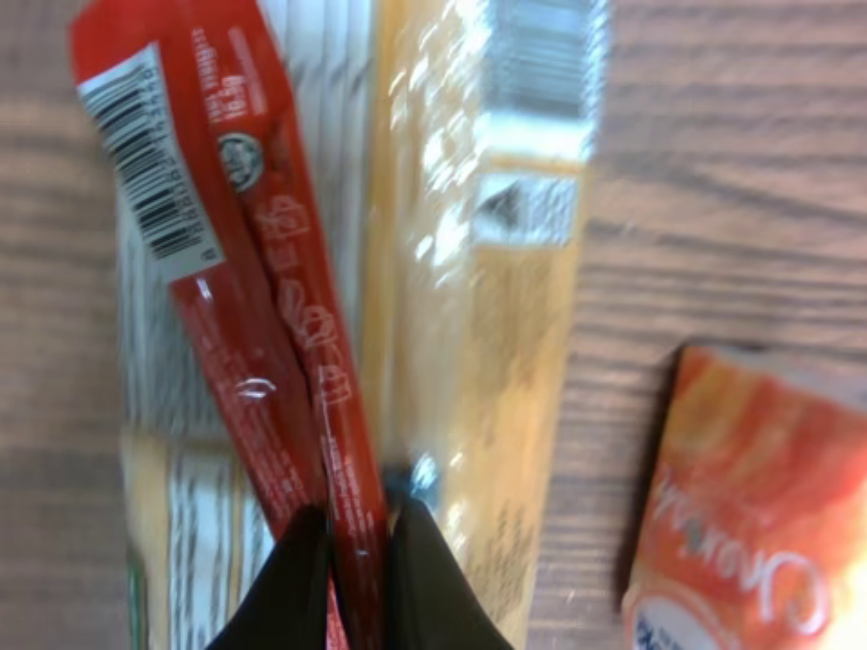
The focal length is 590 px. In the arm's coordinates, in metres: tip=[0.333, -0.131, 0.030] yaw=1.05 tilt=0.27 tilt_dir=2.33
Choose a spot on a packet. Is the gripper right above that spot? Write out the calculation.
Packet: pixel (783, 558)
Going straight down, the gripper lands at: (331, 441)
Offset right in the image: about 0.075 m
Offset up in the image: about -0.006 m
Image right, in the arm's axes = (cos(yaw), sin(yaw)) = (cos(1.05), sin(1.05)) = (0.498, 0.867)
Image up, in the arm's axes = (-sin(yaw), cos(yaw)) = (-0.867, 0.498)
Move = offset right * image right + offset up * image up = 0.075 * (0.498, 0.867) + (-0.006) * (-0.867, 0.498) = (0.043, 0.062) m
Goal = tip + move = (0.333, -0.131) + (0.043, 0.062) = (0.376, -0.069) m
Length of the move = sqrt(0.043^2 + 0.062^2) = 0.075 m
Lined up (within 0.02 m)? 0.075 >= 0.02, so no
